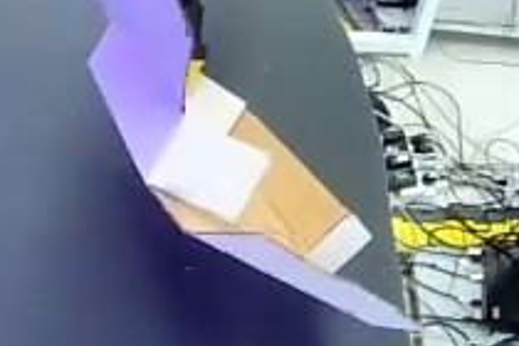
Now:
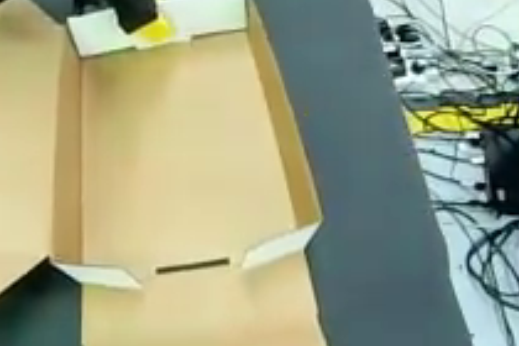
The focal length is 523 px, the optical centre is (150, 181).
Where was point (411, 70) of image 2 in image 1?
[421, 181]
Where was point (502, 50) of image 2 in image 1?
[514, 165]
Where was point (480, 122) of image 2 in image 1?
[484, 238]
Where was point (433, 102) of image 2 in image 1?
[440, 215]
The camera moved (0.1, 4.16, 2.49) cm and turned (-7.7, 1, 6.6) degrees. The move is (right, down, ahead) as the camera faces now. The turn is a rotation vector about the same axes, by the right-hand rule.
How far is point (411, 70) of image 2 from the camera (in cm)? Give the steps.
In image 1: (421, 181)
Lens distortion: too large to triangulate
Depth by eye ~ 123.4 cm
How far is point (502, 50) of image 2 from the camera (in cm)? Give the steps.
In image 1: (514, 165)
Lens distortion: too large to triangulate
Depth by eye ~ 126.4 cm
